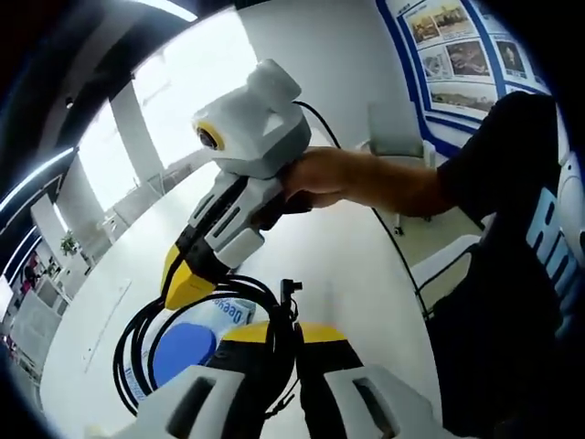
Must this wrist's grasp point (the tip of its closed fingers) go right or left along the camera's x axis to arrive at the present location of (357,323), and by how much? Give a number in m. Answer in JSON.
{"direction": "right", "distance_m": 0.071}

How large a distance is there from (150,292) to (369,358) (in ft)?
1.314

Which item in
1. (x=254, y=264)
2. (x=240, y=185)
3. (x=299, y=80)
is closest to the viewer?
(x=240, y=185)

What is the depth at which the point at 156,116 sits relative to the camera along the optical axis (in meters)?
1.841

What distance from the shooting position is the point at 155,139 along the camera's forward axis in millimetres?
2052

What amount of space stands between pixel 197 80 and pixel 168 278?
2.578 metres

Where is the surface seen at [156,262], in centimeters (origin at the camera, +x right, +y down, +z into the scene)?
(-33.9, 7.5, 40.5)

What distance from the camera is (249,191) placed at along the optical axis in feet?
0.444

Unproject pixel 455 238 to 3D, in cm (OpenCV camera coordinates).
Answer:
(128.6, 4.5, 110.2)

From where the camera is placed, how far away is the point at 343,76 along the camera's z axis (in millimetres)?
1497

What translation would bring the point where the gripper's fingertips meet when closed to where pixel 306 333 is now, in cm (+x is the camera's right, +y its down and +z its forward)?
(1.1, 0.2, -3.4)

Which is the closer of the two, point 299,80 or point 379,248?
point 379,248

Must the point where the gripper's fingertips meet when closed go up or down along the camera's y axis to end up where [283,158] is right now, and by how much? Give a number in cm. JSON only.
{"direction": "up", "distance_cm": 10.3}

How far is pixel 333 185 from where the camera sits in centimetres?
16.9

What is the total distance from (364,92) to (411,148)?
896 mm

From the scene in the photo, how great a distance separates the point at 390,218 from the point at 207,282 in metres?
1.661

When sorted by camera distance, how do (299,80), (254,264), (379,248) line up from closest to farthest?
(379,248) → (254,264) → (299,80)

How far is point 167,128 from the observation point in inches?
77.68

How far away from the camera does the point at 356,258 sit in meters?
0.246

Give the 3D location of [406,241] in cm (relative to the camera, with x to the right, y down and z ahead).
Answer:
(87.0, 7.1, 127.1)

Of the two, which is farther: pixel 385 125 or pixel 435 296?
pixel 385 125

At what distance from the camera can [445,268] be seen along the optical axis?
0.340 metres

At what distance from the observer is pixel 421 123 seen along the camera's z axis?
139.0cm

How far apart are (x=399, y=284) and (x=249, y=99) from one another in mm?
227

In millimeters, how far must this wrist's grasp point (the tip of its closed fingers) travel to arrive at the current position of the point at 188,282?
73

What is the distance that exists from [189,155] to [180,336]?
8.528 feet

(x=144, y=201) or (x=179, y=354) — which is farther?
(x=144, y=201)
